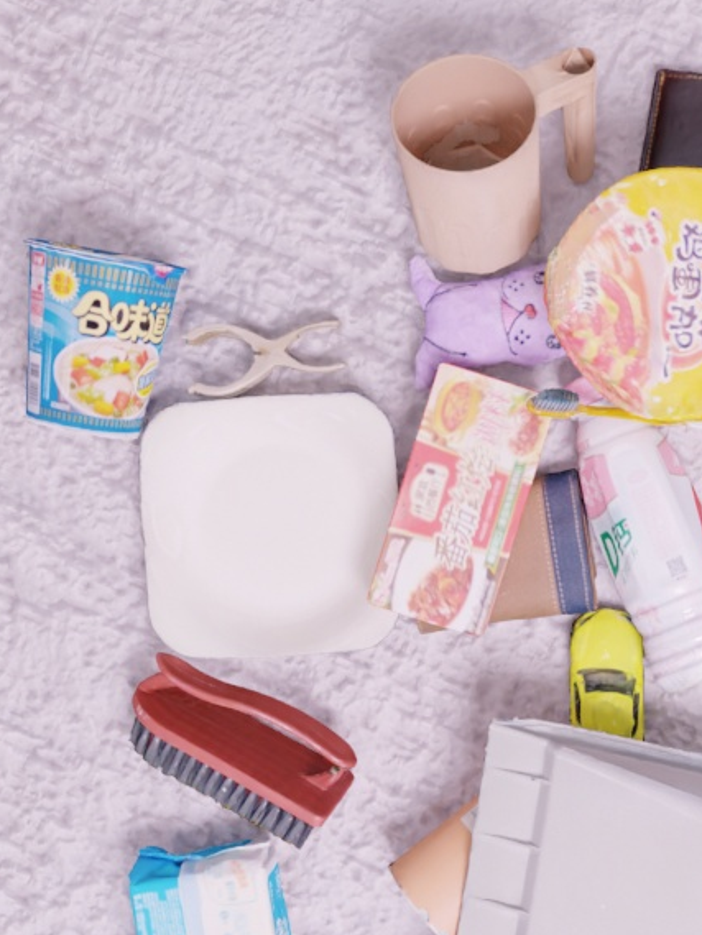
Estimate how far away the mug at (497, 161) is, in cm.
88.9
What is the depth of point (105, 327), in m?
0.88
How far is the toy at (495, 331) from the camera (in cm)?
93.0
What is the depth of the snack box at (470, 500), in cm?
91.0
